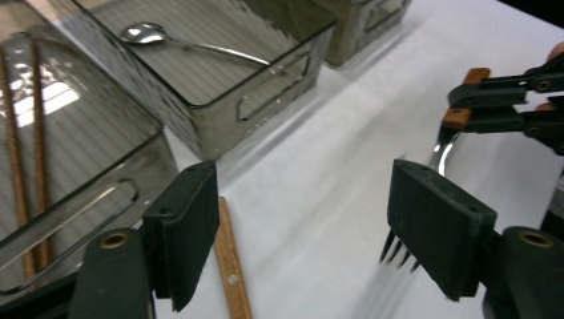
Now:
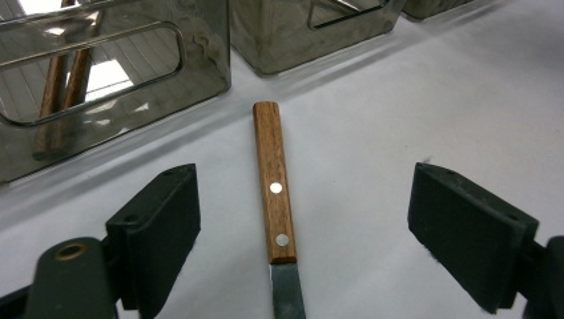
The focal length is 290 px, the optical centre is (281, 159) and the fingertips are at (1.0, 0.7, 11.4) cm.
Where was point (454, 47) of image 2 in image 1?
[369, 91]
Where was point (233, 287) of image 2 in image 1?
out of view
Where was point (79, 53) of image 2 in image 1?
[38, 173]
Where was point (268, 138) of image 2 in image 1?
[220, 235]
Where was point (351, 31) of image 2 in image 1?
[278, 104]
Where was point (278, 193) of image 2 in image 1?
[235, 283]
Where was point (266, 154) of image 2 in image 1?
[221, 250]
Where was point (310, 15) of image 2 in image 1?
[237, 115]
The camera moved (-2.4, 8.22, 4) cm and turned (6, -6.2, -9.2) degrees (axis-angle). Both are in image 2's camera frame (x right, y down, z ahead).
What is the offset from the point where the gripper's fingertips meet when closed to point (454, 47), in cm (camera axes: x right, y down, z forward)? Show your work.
In image 1: (369, 91)
Lens distortion: small
Corrected for the turn = (369, 91) rotated by (-6, 6.2, 9.2) degrees = (410, 138)
Shift in y = 138 - 47 = 91 px
Pixels from centre = 138 - 159 = -21 px
Depth = (focal length * move down - pixels from centre * move ahead) / shift = (290 * 8.22 - (-21) * 4) / 91 = (2383.8 - (-84)) / 91 = 2467.8 / 91 = 27.1 cm
Right of the camera ~ 16.3 cm
Down from the camera ~ -10.6 cm
From the fingertips = (right, down, depth) - fingertips = (16.3, -10.6, 27.1) - (1.0, 0.7, 11.4) = (15.3, -11.3, 15.7) cm
Between the fingers? no
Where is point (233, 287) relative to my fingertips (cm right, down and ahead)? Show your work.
In image 1: out of view, so can't triangulate
Depth ~ 13.1 cm
Right of the camera = (x - centre x) * depth / focal length = (233 - 281) * 13.1 / 290 = -2.2 cm
Down from the camera = (y - centre y) * depth / focal length = (287 - 159) * 13.1 / 290 = 5.8 cm
From the fingertips = (right, down, depth) - fingertips = (-2.2, 5.8, 13.1) - (1.0, 0.7, 11.4) = (-3.2, 5.1, 1.7) cm
Between the fingers? no
